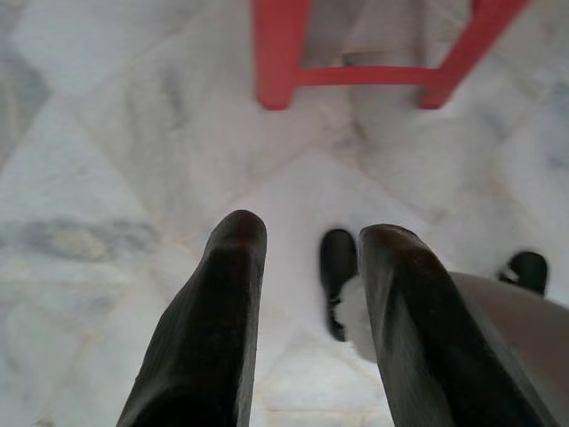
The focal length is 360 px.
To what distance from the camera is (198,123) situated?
2.158ft

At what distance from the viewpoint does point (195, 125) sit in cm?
65.8

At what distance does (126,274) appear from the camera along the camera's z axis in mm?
666

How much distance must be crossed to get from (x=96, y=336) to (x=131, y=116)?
41.6 cm

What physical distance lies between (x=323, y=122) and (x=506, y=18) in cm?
31.9

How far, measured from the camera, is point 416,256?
2.94 inches

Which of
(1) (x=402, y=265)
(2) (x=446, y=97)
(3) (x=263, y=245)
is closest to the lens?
(1) (x=402, y=265)

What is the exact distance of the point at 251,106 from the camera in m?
0.65

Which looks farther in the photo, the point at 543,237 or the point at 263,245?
the point at 543,237

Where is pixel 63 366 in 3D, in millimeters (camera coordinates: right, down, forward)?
(-425, 290, 674)

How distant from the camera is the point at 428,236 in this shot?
25.50 inches

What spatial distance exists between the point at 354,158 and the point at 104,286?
51.9 centimetres

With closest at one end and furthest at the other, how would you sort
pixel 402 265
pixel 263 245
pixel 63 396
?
pixel 402 265 < pixel 263 245 < pixel 63 396

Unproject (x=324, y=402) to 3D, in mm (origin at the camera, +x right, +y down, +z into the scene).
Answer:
(65, 346, 652)

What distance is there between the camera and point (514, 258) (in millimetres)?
641

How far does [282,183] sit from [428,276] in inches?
23.11

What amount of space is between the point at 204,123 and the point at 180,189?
0.426ft

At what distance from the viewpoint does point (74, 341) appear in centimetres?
67.2

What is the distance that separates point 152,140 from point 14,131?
27.3 cm

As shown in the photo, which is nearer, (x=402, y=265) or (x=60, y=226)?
(x=402, y=265)

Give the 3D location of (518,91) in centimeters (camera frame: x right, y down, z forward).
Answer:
(41.4, -21.8, 64.1)

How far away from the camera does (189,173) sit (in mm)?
659

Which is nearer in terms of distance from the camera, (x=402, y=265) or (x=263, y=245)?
(x=402, y=265)
